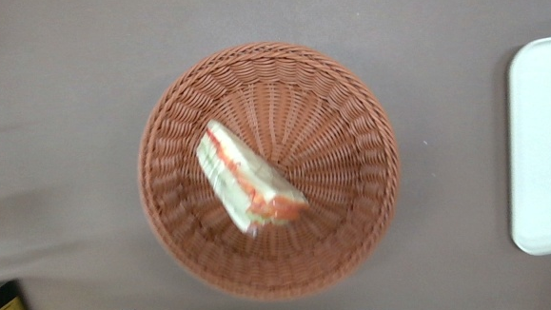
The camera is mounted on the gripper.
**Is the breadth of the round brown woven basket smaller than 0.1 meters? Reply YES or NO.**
NO

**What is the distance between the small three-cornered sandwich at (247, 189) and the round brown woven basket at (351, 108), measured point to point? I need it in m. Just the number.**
0.157

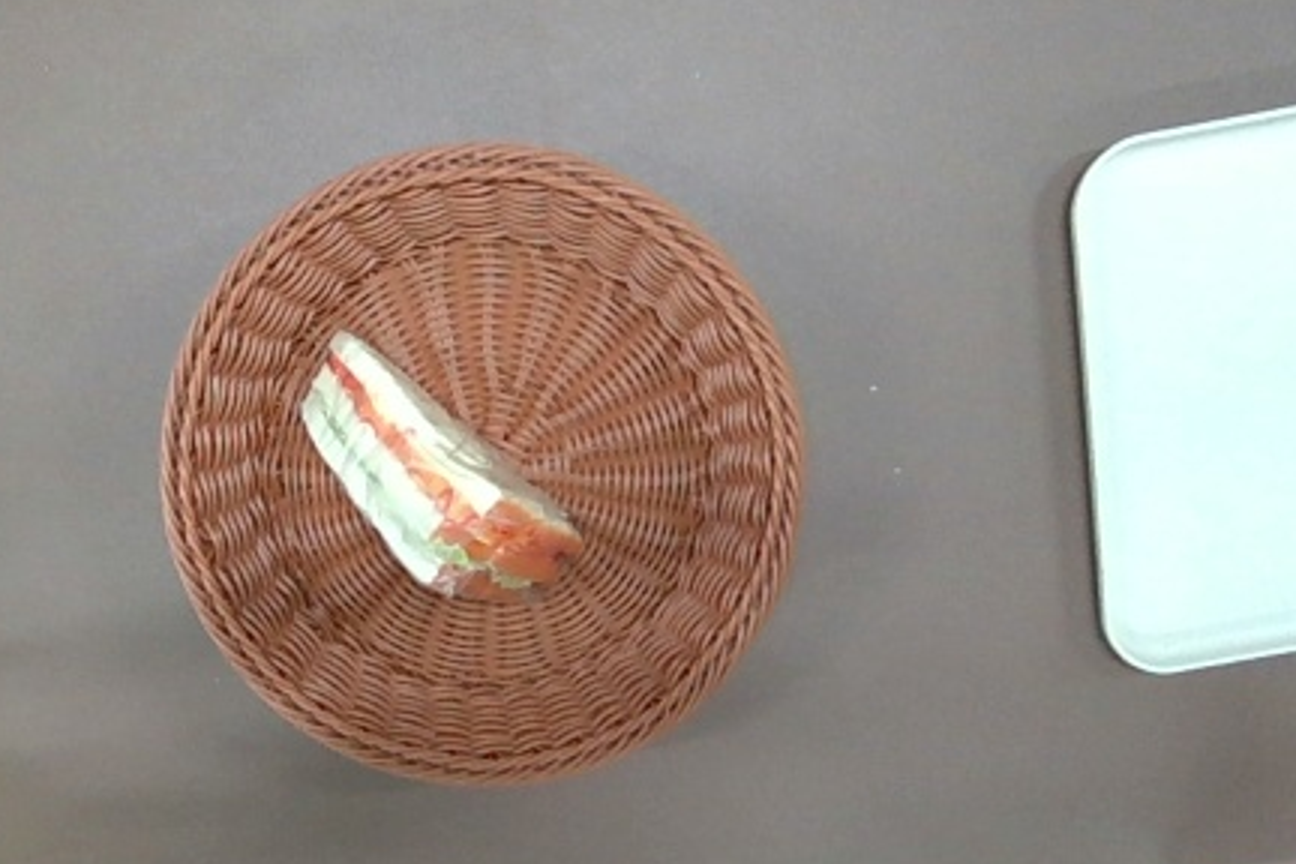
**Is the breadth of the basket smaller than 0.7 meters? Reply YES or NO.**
YES

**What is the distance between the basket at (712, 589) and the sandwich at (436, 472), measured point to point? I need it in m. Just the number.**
0.161

